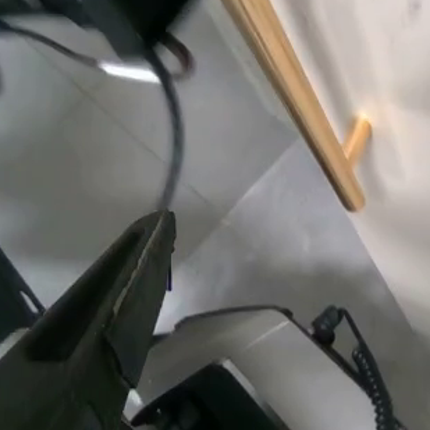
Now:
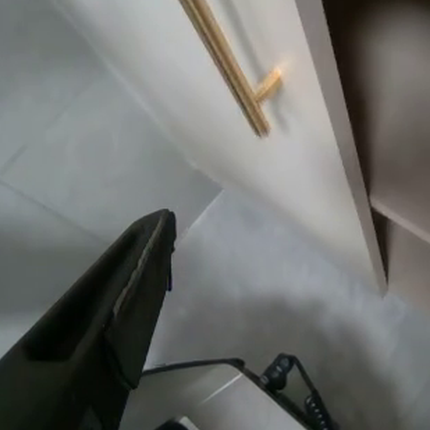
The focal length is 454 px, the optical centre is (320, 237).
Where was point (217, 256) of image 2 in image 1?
[288, 205]
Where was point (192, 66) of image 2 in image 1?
out of view
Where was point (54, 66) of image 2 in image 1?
out of view
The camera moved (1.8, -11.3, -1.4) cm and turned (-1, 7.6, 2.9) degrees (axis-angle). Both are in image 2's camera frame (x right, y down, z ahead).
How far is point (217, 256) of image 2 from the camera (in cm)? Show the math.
Match in image 1: (288, 205)
Lens distortion: small
Without the rotation = (288, 205) rotated by (1, -7.6, -2.9) degrees = (225, 200)
Parallax in y = 200 - 256 = -56 px
Pixels from centre = 200 - 237 = -37 px
Depth = (focal length * move down - pixels from centre * move ahead) / parallax = (454 * (-11.3) - (-37) * (-1.4)) / (-56) = (-5130.2 - 51.8) / (-56) = -5182 / (-56) = 92.5 cm
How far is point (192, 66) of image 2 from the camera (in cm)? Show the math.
Match in image 1: out of view, so can't triangulate
Estimated depth: about 34.7 cm
